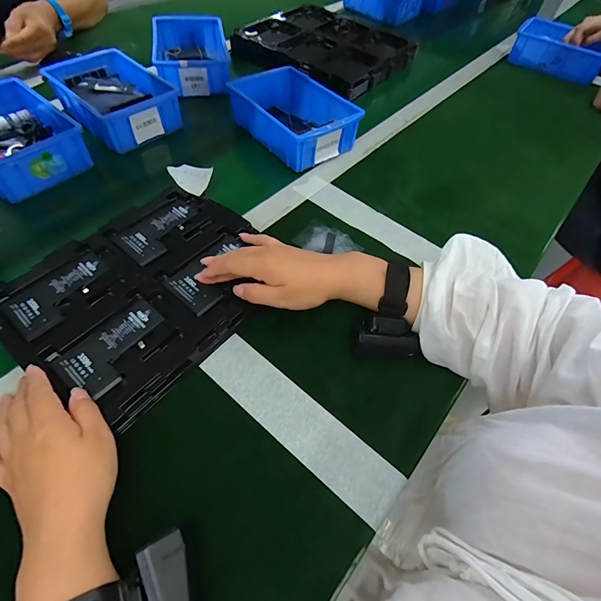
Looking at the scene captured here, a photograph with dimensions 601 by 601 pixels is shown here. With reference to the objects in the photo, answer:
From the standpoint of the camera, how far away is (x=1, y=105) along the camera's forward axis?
1.759 ft

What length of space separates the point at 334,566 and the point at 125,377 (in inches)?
9.28

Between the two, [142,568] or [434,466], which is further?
[434,466]

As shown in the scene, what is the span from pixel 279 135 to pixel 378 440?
429 mm

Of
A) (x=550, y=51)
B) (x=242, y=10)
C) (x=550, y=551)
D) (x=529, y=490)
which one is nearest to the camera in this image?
(x=550, y=551)

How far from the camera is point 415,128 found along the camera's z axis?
0.63 metres

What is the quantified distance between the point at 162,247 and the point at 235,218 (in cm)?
9.6

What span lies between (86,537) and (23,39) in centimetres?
83.0

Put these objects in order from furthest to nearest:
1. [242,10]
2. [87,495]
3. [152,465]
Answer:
[242,10], [152,465], [87,495]

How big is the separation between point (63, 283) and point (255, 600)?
35.0cm

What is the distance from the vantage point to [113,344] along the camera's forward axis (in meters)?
0.34

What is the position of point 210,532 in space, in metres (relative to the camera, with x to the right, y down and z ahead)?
(-0.068, 0.175, 0.264)

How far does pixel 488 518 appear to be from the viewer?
228 millimetres

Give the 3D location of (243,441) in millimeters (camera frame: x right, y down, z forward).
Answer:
(-52, 126, 313)

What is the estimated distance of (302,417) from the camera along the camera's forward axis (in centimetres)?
32.9

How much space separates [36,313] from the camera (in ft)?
1.17

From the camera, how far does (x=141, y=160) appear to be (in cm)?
56.0

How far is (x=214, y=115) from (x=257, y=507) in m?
0.67

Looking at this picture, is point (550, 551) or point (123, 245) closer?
point (550, 551)

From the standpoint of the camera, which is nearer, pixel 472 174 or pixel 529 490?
pixel 529 490

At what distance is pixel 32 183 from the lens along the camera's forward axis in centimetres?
46.2

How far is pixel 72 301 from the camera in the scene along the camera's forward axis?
36.4cm

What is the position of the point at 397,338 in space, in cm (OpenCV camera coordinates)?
(9.7, 3.7, 34.6)
